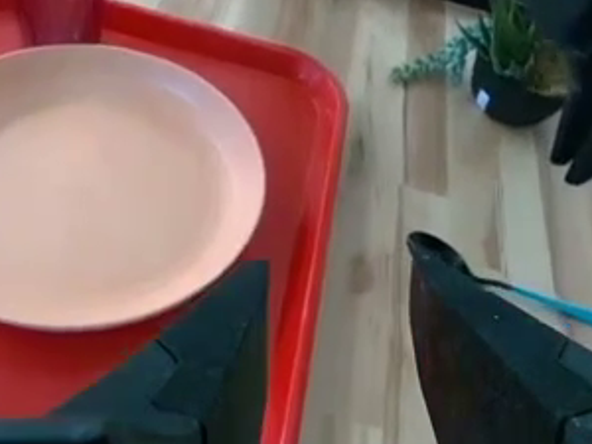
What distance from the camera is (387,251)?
49.7cm

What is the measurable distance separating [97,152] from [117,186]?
36mm

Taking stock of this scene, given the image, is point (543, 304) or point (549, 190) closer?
point (543, 304)

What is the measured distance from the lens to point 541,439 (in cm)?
6.6

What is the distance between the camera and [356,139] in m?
0.56

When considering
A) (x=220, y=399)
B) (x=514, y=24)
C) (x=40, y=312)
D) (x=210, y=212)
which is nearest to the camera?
(x=220, y=399)

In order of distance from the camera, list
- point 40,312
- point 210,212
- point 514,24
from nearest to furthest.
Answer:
point 40,312
point 210,212
point 514,24

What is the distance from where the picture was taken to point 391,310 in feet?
1.53

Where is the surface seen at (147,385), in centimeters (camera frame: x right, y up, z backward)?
(-1.5, -1.6, -6.4)

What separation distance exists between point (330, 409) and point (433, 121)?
0.992 ft

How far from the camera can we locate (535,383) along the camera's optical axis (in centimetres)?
6.7

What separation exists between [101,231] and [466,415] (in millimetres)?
392

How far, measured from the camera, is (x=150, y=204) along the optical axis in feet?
1.53

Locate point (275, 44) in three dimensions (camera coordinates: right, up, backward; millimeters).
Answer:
(-19, 164, -579)

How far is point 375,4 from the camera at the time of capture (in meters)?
0.69

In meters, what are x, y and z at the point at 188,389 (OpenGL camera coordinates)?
(-0.011, -0.016, -0.064)

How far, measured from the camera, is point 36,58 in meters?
0.49

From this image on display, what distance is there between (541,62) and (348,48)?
18.7cm

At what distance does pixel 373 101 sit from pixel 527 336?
536 millimetres

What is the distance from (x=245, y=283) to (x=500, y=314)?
0.04 m

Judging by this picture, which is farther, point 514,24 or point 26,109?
point 514,24

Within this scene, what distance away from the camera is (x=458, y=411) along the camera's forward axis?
8.7 cm

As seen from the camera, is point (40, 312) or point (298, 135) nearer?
point (40, 312)
